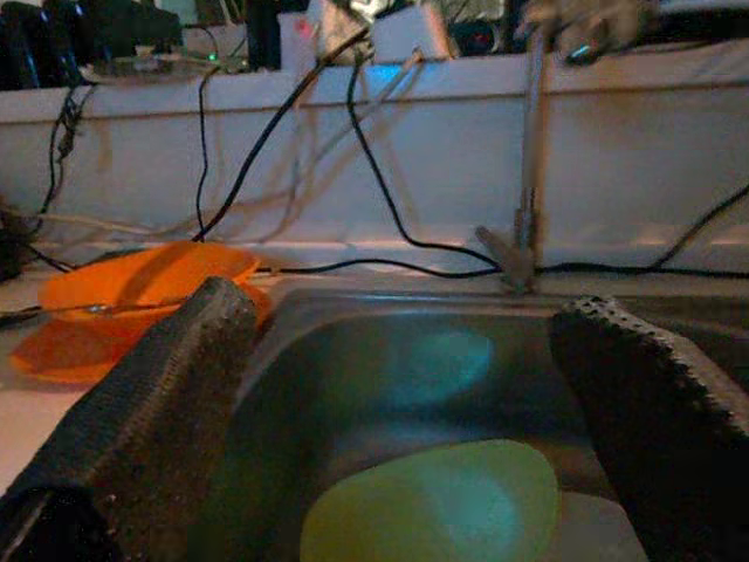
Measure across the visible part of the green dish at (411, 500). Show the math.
Actual size ≈ 22.8 cm
Opposite edges: (317, 500), (559, 500)
Size in pixels = 559 - 317 = 242 px
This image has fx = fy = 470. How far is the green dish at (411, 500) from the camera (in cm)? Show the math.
Distance = focal length × actual size / size in pixels = 470 × 22.8 / 242 = 44.3 cm
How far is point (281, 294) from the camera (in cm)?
54.0
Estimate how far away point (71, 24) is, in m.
0.56
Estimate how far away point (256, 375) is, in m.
0.40
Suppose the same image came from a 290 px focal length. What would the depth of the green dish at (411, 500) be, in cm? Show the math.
Distance = focal length × actual size / size in pixels = 290 × 22.8 / 242 = 27.3 cm
